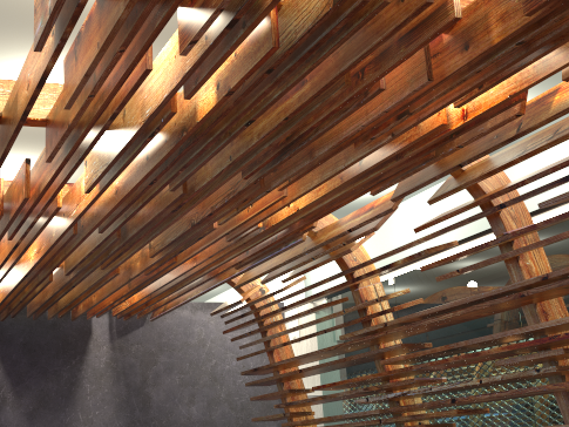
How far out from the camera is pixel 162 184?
16.4 ft

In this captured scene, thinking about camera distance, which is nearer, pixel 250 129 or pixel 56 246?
pixel 250 129

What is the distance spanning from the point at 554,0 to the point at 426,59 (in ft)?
2.19

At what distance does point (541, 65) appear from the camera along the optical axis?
387cm

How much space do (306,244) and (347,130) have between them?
7.90ft

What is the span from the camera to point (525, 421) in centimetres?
711

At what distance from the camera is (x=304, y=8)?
10.9ft

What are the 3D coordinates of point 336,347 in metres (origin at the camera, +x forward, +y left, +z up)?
(6.83, -0.33, -0.85)

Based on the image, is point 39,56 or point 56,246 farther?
point 56,246

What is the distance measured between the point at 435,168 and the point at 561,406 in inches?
51.1

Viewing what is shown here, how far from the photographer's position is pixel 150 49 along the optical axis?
3.54 meters

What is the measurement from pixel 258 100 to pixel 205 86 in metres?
0.24

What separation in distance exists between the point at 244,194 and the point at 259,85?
1541mm

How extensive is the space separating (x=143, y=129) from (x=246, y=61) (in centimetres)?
74

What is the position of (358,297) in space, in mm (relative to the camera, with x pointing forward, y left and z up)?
(6779, -469, -529)

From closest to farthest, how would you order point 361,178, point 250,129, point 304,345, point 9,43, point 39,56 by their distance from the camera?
point 39,56, point 250,129, point 9,43, point 361,178, point 304,345

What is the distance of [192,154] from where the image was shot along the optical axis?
15.0ft

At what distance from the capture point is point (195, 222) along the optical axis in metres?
5.85

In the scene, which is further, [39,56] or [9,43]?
[9,43]

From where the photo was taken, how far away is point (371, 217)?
5812 millimetres

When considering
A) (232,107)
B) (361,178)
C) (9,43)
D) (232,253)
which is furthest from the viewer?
(232,253)

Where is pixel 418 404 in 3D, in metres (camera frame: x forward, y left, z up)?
(6.09, -0.75, -1.07)

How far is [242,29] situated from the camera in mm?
3256
